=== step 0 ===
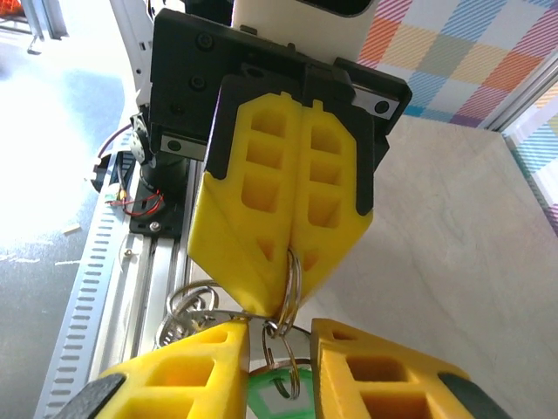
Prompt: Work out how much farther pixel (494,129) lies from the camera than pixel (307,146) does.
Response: roughly 0.772 m

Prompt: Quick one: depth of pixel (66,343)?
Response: roughly 0.377 m

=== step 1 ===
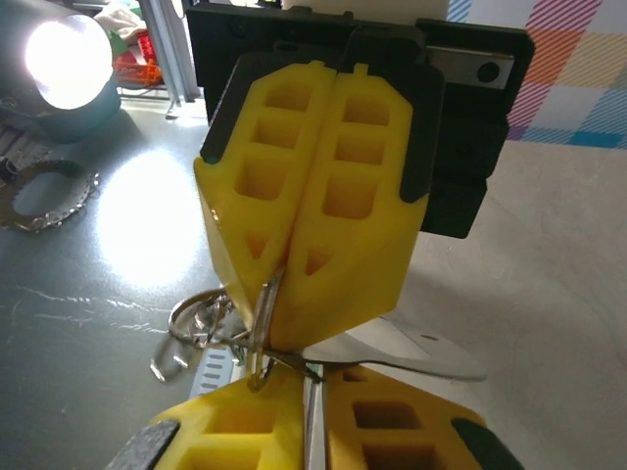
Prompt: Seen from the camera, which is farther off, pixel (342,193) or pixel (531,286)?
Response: pixel (531,286)

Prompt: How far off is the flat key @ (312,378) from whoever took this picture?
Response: roughly 0.084 m

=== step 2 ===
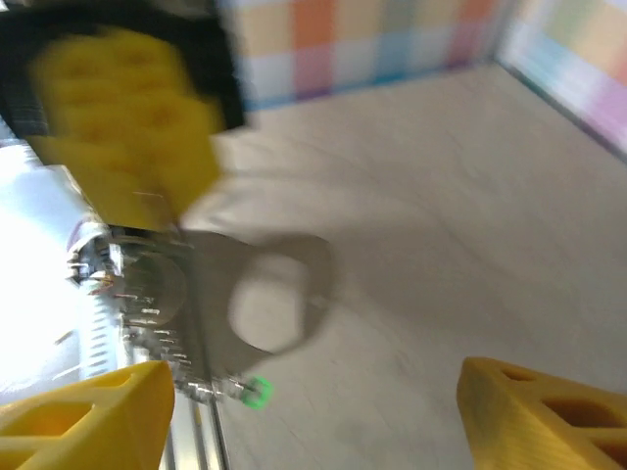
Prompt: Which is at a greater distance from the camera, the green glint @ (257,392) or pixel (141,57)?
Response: the green glint @ (257,392)

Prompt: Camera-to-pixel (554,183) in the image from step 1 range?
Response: roughly 0.607 m

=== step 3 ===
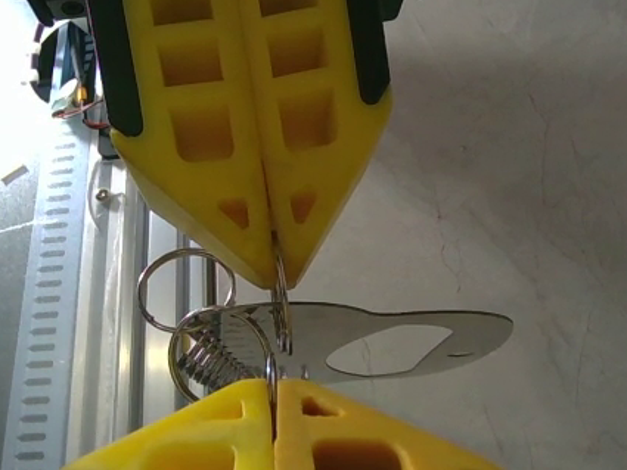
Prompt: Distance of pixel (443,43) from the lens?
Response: roughly 0.438 m

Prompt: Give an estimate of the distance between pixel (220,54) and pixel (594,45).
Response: roughly 0.411 m

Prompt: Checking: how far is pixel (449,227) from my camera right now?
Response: roughly 0.388 m

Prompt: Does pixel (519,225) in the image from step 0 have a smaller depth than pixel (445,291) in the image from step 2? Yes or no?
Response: no

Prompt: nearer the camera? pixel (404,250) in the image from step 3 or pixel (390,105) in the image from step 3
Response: pixel (390,105) in the image from step 3

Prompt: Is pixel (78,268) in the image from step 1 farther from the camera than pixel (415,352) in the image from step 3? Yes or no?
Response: yes

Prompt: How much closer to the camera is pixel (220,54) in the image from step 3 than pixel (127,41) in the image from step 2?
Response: 0.024 m

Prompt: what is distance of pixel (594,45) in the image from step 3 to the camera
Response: roughly 0.429 m

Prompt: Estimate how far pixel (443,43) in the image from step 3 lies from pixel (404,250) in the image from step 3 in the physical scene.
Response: roughly 0.169 m

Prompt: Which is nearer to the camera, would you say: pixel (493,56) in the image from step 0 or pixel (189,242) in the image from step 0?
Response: pixel (189,242) in the image from step 0

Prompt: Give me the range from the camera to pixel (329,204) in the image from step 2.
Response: roughly 0.574 m

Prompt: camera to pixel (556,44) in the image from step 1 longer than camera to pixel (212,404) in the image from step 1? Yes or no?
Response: yes

